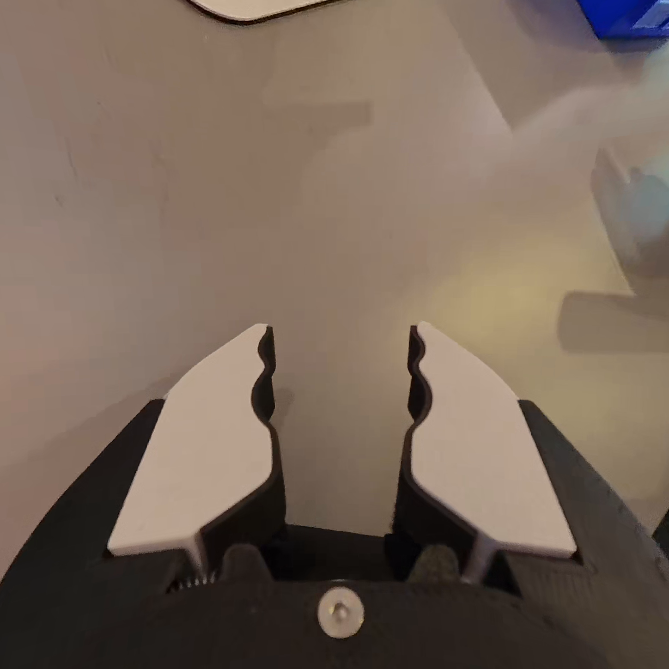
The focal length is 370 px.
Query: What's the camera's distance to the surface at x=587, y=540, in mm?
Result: 58
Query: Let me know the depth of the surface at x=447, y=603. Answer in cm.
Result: 4.7
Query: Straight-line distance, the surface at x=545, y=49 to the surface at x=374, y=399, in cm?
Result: 37.1
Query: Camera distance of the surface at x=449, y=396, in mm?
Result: 90
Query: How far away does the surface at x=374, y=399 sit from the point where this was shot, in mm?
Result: 182
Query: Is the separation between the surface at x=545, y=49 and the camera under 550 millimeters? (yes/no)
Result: yes
